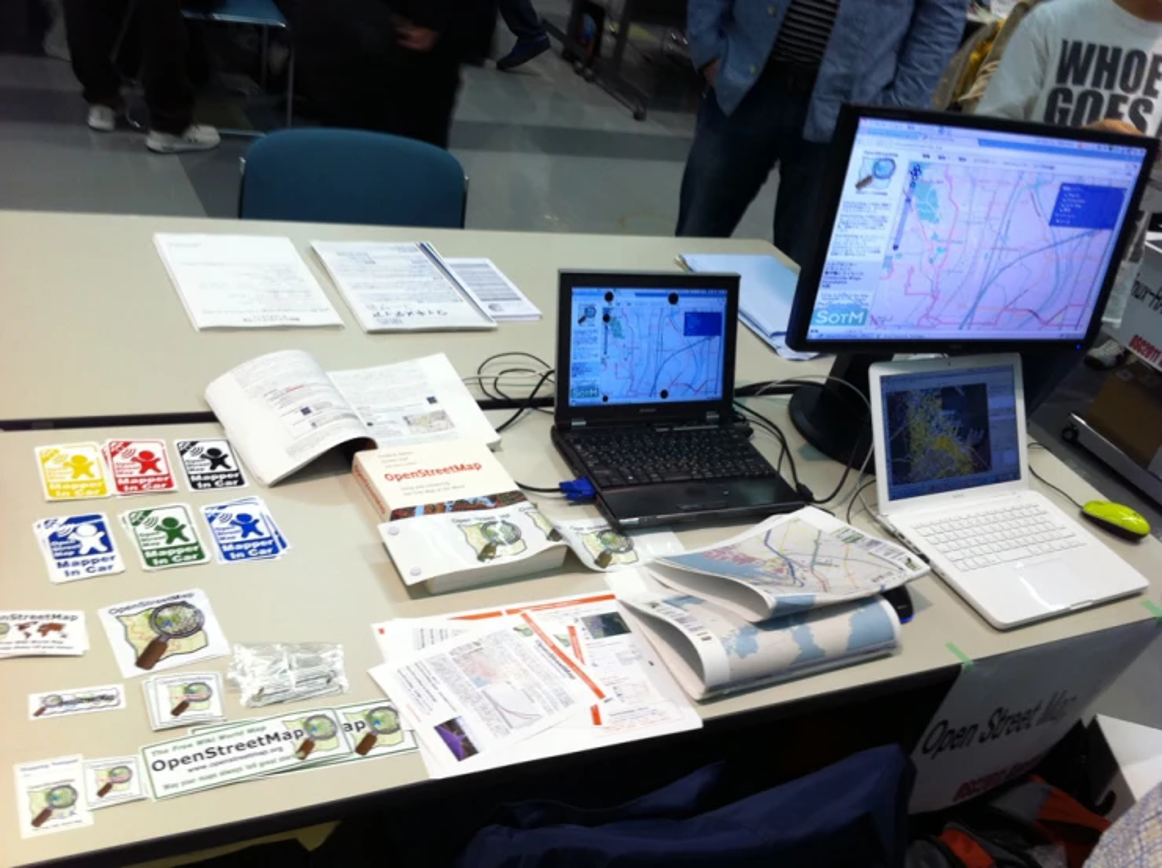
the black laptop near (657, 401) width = 0.29 m.
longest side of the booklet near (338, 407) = 0.37 m.
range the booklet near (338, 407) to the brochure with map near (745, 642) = 0.66 m.
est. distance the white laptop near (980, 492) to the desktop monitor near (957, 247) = 0.38 m.
